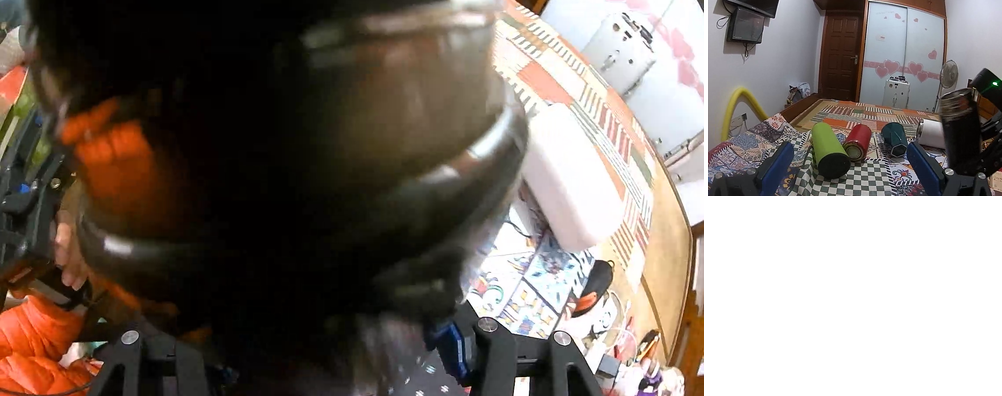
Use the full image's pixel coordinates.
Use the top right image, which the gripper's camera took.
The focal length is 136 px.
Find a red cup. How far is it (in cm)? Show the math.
Location: (858, 141)
Edges: (845, 139), (869, 146)
Apparent size = √((869 − 845)² + (146 − 139)²) = 25 px
Physical size ≈ 5.9 cm
Depth = focal length × physical size ÷ apparent size = 136 × 5.9 ÷ 25 = 32.1 cm
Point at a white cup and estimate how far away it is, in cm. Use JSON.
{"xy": [931, 135], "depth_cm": 34.9}
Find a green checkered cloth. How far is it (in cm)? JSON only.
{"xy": [841, 195], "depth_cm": 20.0}
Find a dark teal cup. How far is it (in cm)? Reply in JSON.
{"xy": [894, 141], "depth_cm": 32.1}
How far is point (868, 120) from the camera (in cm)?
105.6
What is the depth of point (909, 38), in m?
1.97
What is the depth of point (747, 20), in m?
0.74
